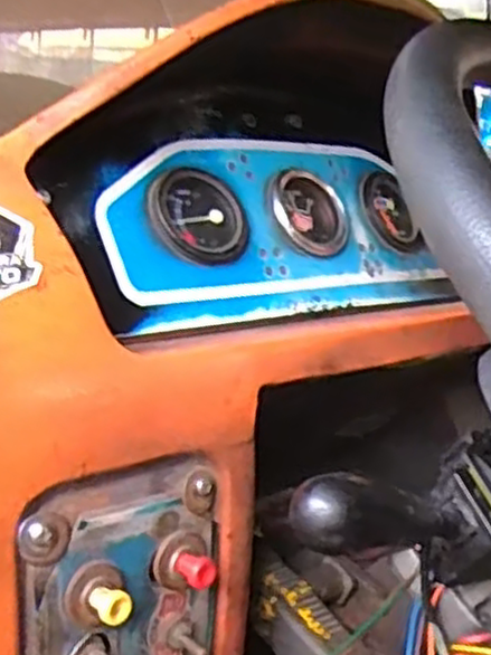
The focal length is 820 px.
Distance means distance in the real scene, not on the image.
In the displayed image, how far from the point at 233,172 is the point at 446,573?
0.238m

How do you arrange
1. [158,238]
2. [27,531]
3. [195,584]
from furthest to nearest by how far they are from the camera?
1. [158,238]
2. [195,584]
3. [27,531]

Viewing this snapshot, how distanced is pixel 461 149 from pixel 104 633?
22.7 cm

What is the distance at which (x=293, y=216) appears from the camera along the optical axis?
1.577 ft

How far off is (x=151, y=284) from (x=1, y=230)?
9.4 cm

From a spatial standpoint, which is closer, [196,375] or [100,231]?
[196,375]

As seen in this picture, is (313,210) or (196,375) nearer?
(196,375)

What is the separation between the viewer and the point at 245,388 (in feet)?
1.186

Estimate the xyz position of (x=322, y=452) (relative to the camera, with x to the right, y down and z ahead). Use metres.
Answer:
(0.049, 0.081, 0.531)

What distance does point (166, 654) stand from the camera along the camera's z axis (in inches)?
13.58

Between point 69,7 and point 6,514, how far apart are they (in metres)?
1.030

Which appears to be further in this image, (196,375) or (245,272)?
(245,272)

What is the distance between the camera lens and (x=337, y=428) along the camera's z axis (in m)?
0.531

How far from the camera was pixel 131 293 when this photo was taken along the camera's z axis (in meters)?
0.383

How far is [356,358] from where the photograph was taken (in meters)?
0.414

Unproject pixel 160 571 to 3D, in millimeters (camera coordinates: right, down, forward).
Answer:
(-36, 102, 336)

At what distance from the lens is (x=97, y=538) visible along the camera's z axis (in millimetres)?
313

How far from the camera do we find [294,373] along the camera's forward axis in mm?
384

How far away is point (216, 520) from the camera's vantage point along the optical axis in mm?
356

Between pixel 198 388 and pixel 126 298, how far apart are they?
64 mm

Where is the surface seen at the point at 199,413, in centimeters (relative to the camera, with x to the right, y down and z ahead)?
(-2.0, 3.6, 34.5)

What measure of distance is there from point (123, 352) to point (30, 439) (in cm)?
5.4

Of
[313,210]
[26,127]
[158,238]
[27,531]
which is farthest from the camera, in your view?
[313,210]
